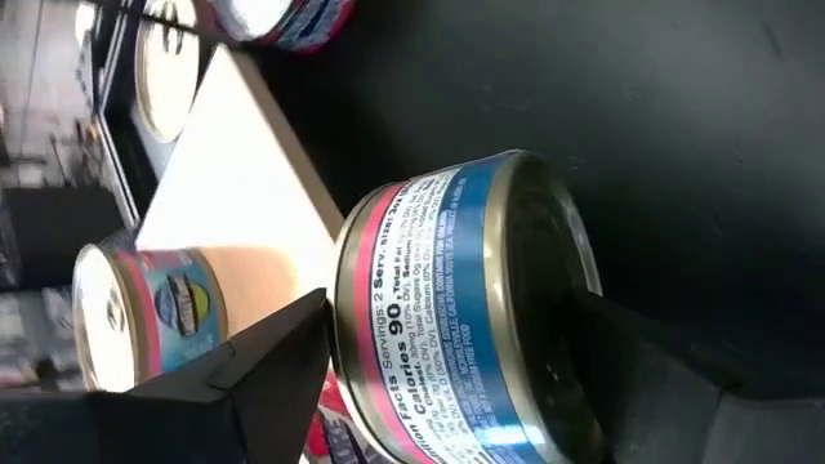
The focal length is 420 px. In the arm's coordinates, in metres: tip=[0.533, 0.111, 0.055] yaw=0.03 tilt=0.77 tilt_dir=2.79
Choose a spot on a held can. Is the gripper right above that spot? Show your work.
Held can: at (464, 309)
Spot straight below the gripper: (453, 308)
Gap right in the image ≈ 0.019 m
Gap up in the image ≈ 0.007 m
Image right, in the arm's axes = (cos(yaw), sin(yaw)) = (cos(0.03), sin(0.03)) = (1.000, 0.030)
Image up, in the arm's axes = (-sin(yaw), cos(yaw)) = (-0.030, 1.000)
Move = gap right × image right + gap up × image up = 0.019 × (1.000, 0.030) + 0.007 × (-0.030, 1.000) = (0.019, 0.008) m
Goal = tip + move = (0.533, 0.111) + (0.019, 0.008) = (0.552, 0.119) m
Distance to move = √(0.019² + 0.008²) = 0.021 m
Lined up (within 0.02 m)? 0.021 ≥ 0.02, so no
